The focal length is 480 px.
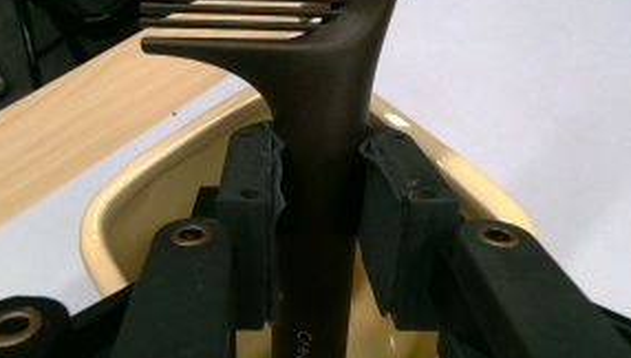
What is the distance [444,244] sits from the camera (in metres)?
0.082

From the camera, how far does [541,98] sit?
0.276 meters

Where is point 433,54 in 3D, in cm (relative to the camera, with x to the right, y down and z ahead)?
(7.1, -7.6, 29.3)

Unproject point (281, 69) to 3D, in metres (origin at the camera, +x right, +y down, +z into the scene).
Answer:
(-0.007, -0.022, 0.094)

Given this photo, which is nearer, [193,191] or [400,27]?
[193,191]

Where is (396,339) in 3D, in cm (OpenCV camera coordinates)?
(3.2, 6.4, 19.6)

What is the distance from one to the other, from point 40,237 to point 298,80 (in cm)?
19.1

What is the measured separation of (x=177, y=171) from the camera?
4.82 inches

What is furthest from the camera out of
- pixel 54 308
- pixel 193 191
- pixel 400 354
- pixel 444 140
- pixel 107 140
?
pixel 107 140

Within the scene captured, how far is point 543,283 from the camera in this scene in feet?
0.216

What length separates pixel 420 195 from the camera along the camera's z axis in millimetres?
82

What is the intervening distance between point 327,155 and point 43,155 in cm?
24.1

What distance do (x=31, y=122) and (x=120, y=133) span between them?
0.061m

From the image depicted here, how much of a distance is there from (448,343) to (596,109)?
24.4 cm

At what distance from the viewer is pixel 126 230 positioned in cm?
11.6

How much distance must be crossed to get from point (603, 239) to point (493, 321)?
7.83 inches

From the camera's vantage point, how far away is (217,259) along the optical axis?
2.69 inches

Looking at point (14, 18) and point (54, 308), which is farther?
point (14, 18)

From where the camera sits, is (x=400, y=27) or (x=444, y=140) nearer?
(x=444, y=140)

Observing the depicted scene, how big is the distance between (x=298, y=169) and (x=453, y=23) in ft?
0.813

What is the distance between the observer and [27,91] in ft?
3.675

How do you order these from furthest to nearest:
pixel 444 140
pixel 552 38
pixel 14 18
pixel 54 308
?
pixel 14 18 > pixel 552 38 > pixel 444 140 > pixel 54 308

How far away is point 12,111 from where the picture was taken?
29.3 cm
